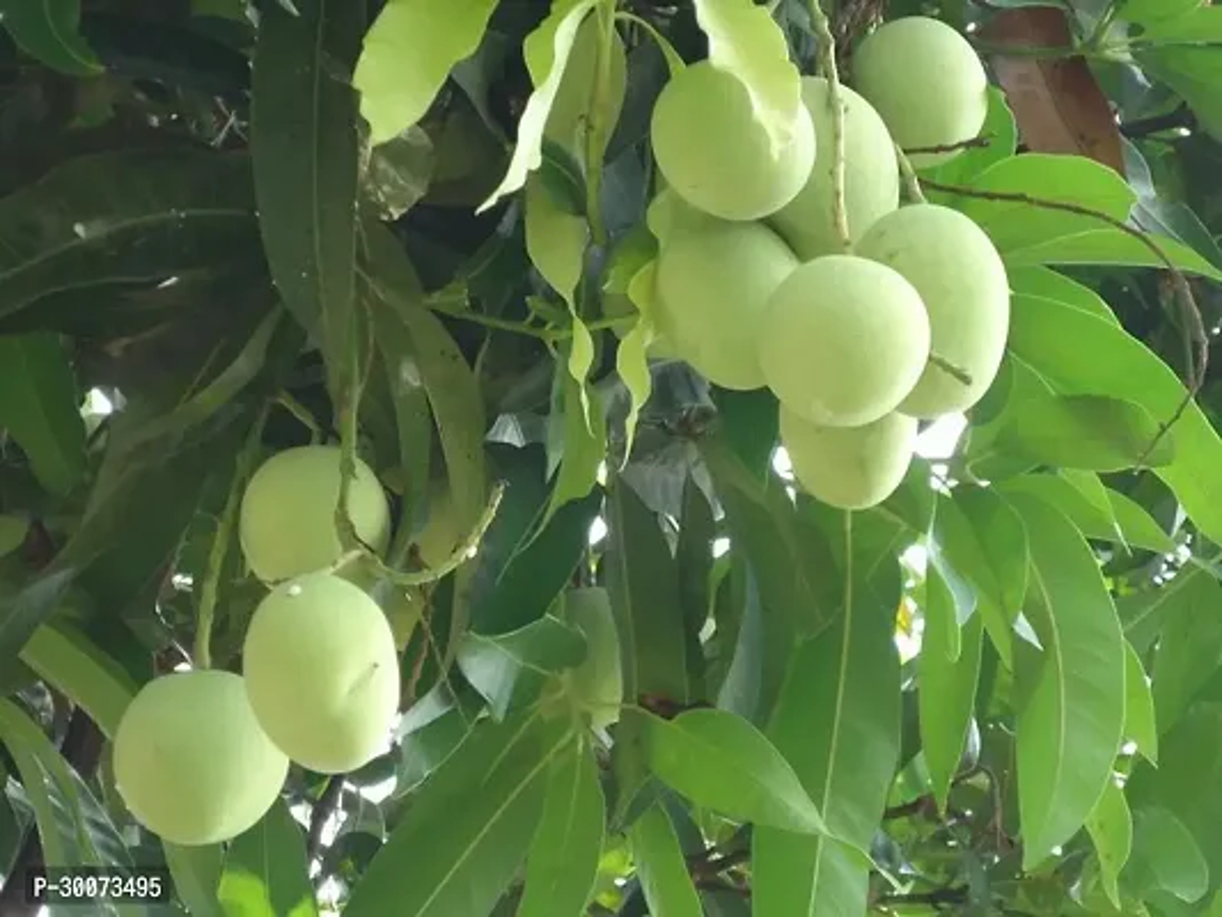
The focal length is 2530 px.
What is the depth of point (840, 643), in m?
1.32
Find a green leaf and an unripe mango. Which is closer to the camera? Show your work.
Green leaf: pixel (1064, 684), depth ≈ 130.5 cm
Unripe mango: pixel (948, 299), depth ≈ 101.6 cm
Comparison: 101.6 < 130.5
Closer to the camera: unripe mango
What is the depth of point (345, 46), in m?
1.21
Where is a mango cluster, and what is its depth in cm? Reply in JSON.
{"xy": [801, 269], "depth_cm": 98.8}
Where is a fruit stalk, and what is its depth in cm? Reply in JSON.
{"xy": [223, 546], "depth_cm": 120.4}
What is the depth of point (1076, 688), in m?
1.30
